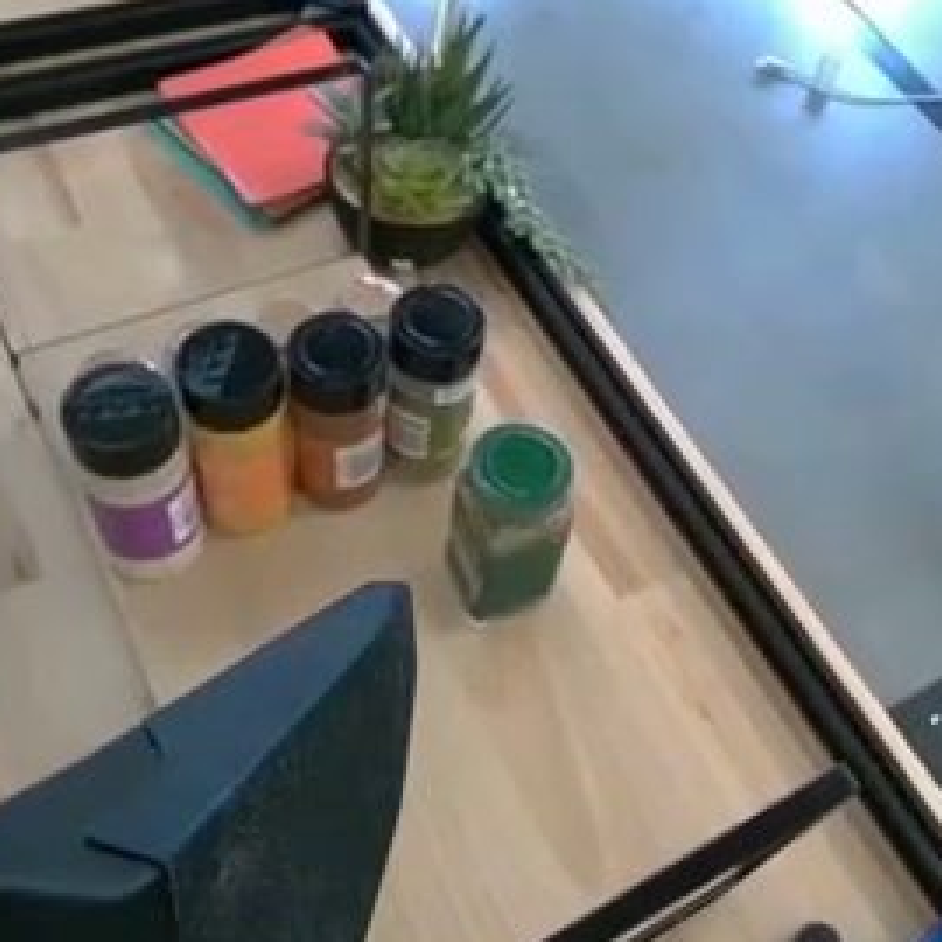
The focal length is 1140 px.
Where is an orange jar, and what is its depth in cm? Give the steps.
Pixel: (225, 358)
Edges: (190, 438), (286, 416)
Apparent size = √((286 − 190)² + (438 − 416)²) = 98 px
Real size ≈ 4.1 cm
Distance = focal length × real size / apparent size = 1140 × 4.1 / 98 = 47.7 cm
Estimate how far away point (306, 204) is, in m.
0.747
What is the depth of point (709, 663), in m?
0.611
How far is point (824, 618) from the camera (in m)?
1.559
